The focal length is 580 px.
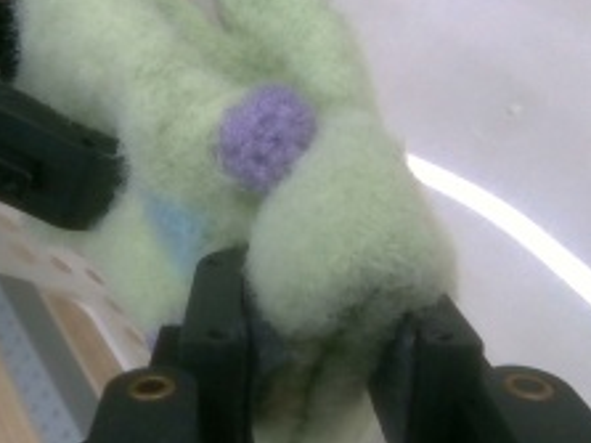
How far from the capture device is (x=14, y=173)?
0.115 m

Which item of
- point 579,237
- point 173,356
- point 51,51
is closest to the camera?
point 173,356

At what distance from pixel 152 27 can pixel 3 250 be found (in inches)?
3.67

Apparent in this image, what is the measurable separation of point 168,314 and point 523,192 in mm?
135

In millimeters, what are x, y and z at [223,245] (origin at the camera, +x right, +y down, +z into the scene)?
(-12, 4, 93)

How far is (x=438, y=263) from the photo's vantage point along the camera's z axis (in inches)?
3.28

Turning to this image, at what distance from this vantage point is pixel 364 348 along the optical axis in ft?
0.273

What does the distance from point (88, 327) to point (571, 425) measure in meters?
0.138

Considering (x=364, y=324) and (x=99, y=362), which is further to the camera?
(x=99, y=362)

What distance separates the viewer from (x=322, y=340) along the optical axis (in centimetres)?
8.0

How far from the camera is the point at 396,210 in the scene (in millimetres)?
81

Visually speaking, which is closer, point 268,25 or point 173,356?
point 173,356

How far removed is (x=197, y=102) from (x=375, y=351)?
0.150ft

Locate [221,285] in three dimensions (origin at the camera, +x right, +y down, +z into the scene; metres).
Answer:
(-0.011, 0.009, 0.081)

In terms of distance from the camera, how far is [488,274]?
18.4cm

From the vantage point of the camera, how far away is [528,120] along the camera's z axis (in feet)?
0.650

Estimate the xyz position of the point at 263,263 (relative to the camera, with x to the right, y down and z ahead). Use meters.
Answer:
(-0.005, 0.006, 0.082)

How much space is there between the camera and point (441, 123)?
21.0 cm

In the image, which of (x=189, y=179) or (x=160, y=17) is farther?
(x=160, y=17)

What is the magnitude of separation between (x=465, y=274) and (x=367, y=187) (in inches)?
4.58

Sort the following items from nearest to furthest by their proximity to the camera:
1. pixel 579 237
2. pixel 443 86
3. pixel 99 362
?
pixel 99 362, pixel 579 237, pixel 443 86

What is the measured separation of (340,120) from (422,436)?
0.153 feet

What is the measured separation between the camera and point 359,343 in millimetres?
83
